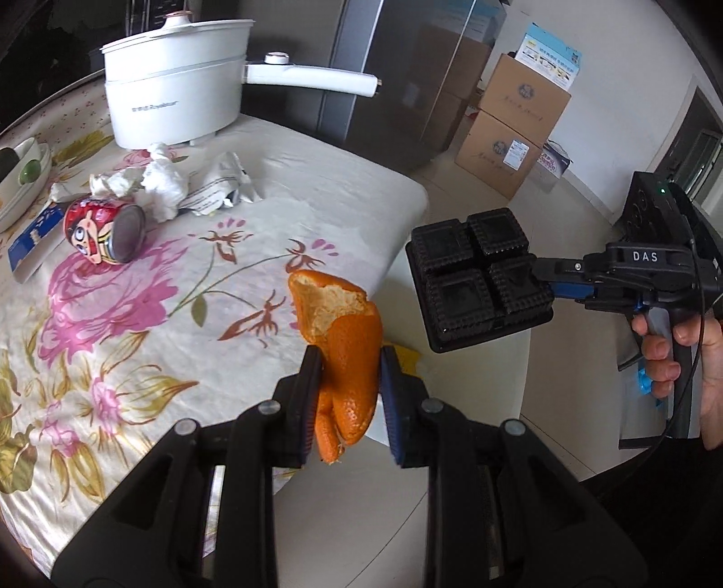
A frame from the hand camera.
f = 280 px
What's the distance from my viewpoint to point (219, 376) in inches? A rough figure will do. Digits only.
6
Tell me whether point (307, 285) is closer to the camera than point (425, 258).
yes
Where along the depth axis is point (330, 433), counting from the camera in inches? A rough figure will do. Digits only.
4
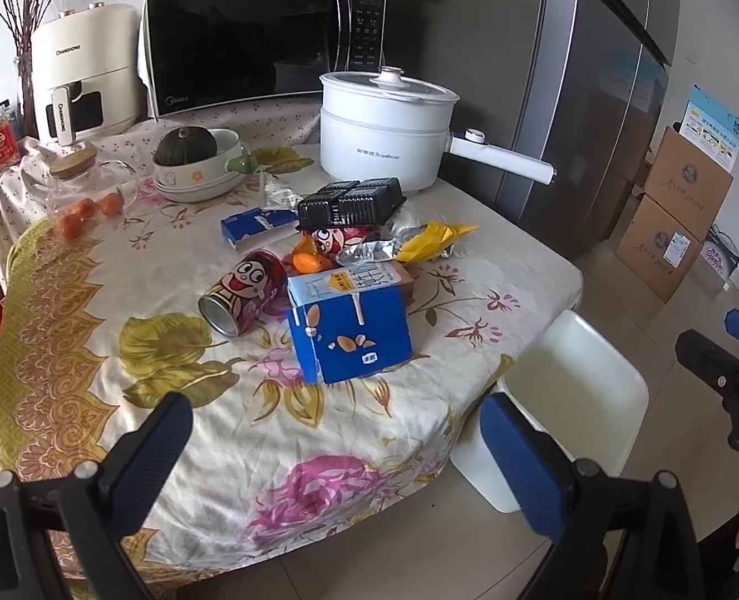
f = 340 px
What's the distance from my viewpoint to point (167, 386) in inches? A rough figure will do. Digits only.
10
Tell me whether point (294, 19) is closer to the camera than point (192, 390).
no
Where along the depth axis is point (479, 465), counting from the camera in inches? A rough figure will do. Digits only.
19
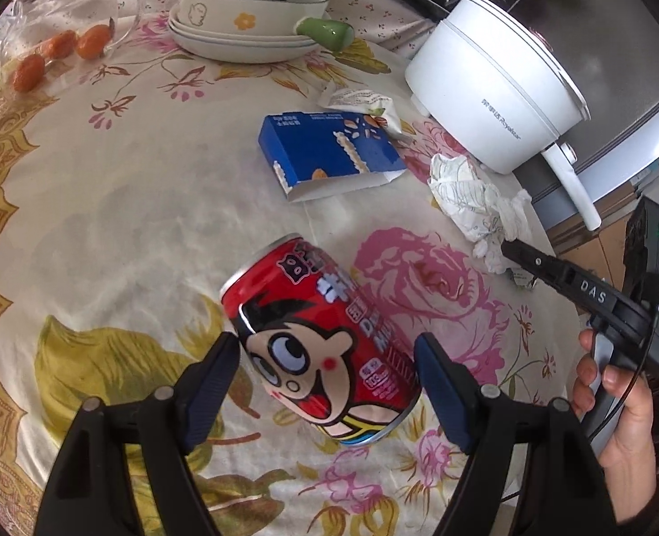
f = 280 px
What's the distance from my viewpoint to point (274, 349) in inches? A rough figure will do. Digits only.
4
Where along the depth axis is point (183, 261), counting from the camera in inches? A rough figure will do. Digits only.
5
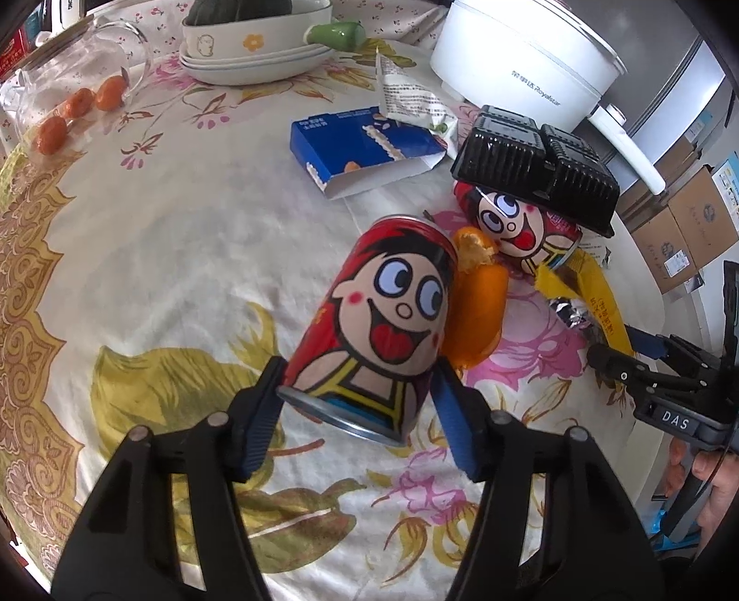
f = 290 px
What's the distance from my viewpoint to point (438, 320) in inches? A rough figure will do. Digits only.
4
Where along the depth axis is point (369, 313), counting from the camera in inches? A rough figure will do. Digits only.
3
